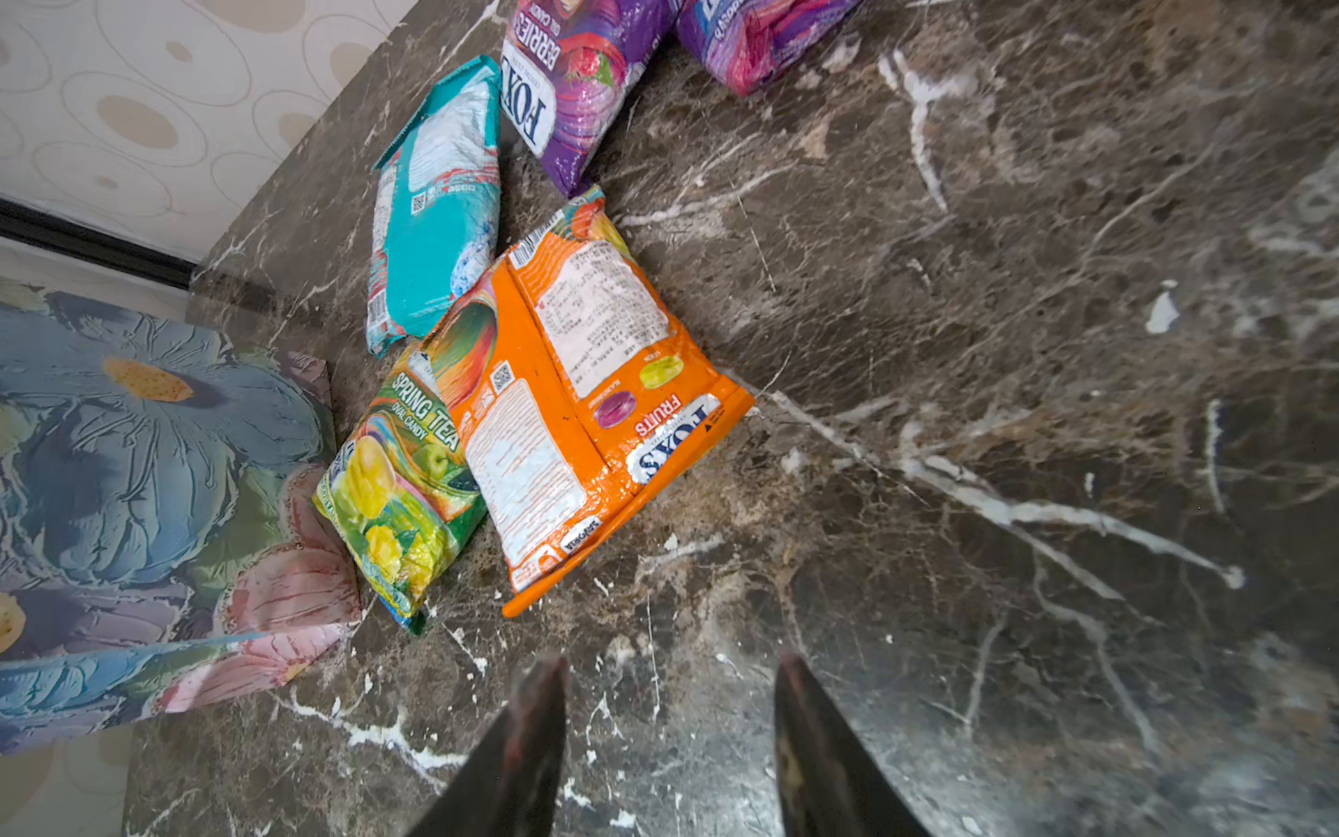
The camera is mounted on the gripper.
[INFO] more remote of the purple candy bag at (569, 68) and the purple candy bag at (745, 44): The purple candy bag at (569, 68).
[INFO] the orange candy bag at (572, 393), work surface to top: 4.0 cm.
